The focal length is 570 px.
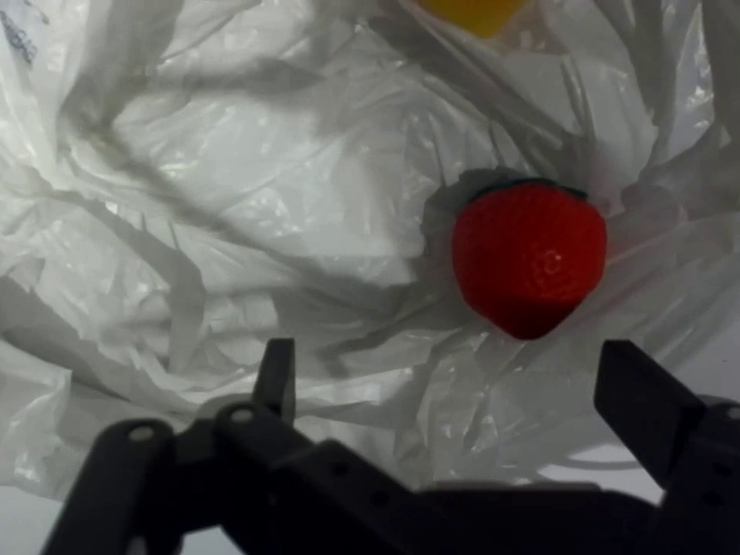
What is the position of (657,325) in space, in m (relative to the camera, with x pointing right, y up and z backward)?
(0.093, -0.016, -0.188)

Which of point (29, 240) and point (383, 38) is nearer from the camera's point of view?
point (383, 38)

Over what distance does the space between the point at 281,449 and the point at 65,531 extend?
1.40 inches

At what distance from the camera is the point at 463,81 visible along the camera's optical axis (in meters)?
0.160

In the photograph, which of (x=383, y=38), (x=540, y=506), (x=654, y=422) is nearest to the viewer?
(x=540, y=506)

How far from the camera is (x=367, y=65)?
15.8 cm

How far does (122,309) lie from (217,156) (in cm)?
6.4

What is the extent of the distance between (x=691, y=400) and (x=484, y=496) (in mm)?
63

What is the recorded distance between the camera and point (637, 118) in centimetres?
16.4

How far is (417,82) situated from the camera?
16.0cm

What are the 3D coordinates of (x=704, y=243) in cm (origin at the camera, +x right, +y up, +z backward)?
(10.2, 1.0, -17.8)

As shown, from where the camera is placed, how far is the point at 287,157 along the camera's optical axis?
6.76 inches

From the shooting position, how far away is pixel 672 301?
18.4cm

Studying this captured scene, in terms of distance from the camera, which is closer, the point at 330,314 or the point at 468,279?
the point at 468,279

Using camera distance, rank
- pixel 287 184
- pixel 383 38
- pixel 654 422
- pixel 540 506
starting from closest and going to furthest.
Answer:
pixel 540 506, pixel 654 422, pixel 383 38, pixel 287 184

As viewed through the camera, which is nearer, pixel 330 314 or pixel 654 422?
pixel 654 422

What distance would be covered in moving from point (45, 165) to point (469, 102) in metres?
0.129

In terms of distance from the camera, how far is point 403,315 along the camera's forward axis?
0.200 metres

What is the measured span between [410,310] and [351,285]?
0.91 inches

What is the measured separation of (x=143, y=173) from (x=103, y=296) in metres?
0.046

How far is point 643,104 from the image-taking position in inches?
6.38

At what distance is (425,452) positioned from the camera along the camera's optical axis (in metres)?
0.215

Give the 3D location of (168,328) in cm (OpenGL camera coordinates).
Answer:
(-7.1, -1.8, -19.6)
